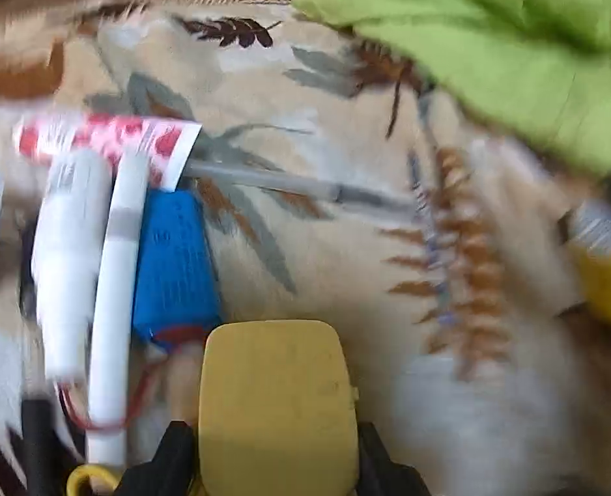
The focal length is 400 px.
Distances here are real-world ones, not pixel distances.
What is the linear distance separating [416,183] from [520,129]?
114 millimetres

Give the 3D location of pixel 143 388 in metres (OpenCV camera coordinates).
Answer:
(-0.052, 0.044, 0.114)

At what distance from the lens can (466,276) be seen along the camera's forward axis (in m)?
0.19

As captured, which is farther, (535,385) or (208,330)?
(535,385)

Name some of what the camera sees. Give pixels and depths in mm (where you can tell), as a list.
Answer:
- grey pen (296, 185): 196 mm
- fatter white tube (68, 263): 114 mm
- blue pack (175, 270): 133 mm
- red-and-white tube (107, 143)
- yellow ring (77, 477)
- flat yellow case (276, 413): 99 mm

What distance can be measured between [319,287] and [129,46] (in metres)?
0.20

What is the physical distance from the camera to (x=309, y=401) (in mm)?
104

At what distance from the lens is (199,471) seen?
0.300 feet

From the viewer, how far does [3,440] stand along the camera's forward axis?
3.64 inches

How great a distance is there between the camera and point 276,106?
0.785 ft

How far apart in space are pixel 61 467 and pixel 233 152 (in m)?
0.16

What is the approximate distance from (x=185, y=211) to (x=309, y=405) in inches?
3.50

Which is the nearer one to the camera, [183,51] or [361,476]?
[361,476]

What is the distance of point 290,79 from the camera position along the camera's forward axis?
27.0cm

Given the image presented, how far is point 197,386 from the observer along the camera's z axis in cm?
12.1

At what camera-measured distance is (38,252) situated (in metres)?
0.12

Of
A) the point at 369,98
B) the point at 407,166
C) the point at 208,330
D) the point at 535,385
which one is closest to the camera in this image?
the point at 208,330

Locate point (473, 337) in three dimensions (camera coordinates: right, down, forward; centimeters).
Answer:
(7.8, 3.8, 17.1)
